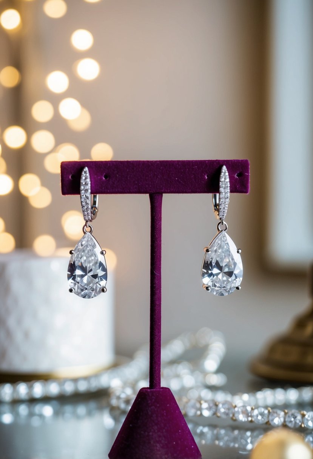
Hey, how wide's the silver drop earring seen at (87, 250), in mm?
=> 9 millimetres
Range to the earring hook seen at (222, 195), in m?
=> 0.213 metres
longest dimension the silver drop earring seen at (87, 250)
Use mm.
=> 35 millimetres
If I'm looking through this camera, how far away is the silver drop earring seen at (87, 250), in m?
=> 0.215 metres
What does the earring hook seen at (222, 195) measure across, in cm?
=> 0.5 centimetres
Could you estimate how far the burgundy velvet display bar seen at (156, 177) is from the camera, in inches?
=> 8.4 inches
